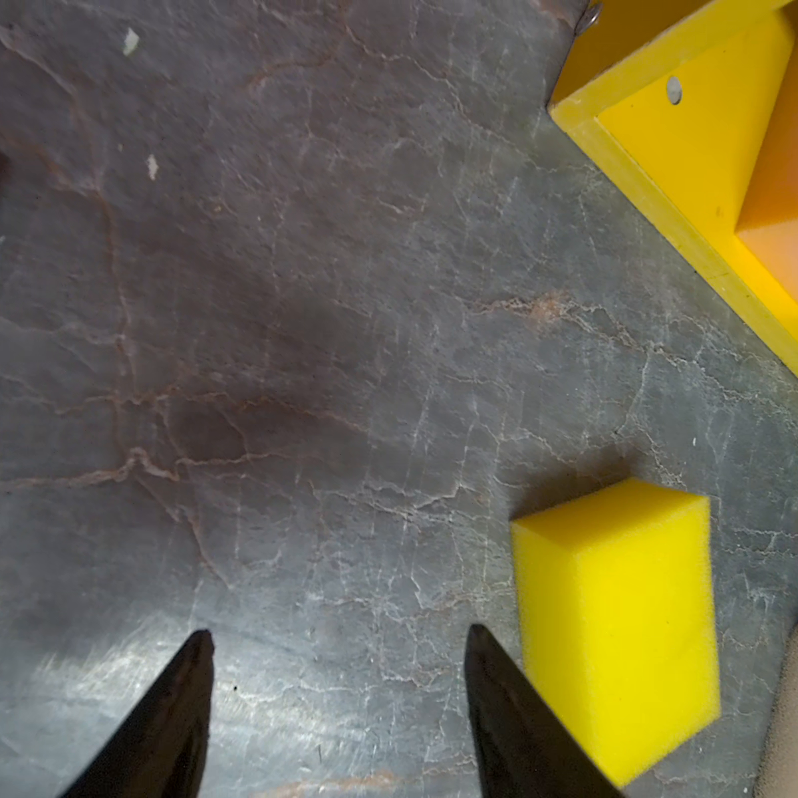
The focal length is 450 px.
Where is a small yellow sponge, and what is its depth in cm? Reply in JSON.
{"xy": [612, 560], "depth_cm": 14.9}
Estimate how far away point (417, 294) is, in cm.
15.1
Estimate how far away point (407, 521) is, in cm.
15.3
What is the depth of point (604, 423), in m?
0.188
